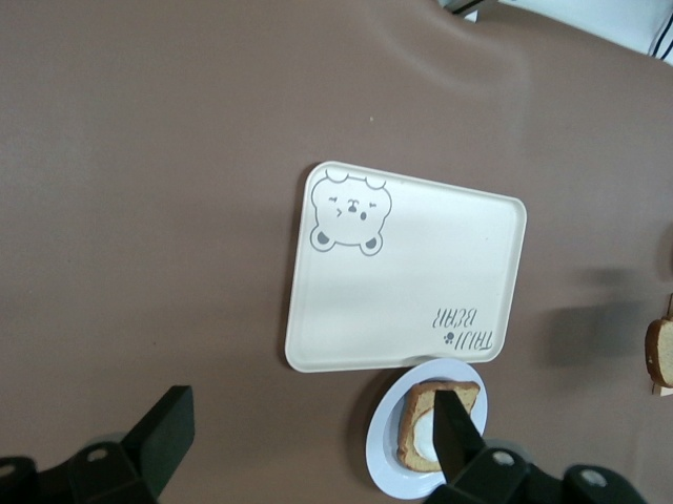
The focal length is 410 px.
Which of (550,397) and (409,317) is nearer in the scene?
(409,317)

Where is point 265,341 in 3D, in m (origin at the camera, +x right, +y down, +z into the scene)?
(-0.091, 0.105, 0.501)

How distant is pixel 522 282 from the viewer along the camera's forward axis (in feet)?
2.233

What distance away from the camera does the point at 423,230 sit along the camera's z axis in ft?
1.890

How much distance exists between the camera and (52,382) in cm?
40.9

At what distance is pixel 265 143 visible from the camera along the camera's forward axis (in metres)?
0.467

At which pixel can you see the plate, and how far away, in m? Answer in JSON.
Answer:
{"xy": [384, 453], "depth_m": 0.575}

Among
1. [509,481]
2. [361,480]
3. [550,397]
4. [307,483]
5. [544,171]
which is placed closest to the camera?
[509,481]

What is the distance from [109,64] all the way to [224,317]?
11.23 inches

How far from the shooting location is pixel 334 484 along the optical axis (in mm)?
577

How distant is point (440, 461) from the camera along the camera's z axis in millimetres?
141

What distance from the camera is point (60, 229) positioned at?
0.394 metres

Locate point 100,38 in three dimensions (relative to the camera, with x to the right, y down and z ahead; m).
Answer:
(-0.229, -0.209, 0.386)

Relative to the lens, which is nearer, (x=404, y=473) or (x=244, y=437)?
(x=244, y=437)

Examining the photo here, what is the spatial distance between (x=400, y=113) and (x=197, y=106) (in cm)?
25.6

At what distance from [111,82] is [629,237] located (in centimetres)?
89.8

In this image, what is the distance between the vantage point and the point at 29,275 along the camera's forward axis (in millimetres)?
388

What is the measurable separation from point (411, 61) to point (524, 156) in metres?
0.246
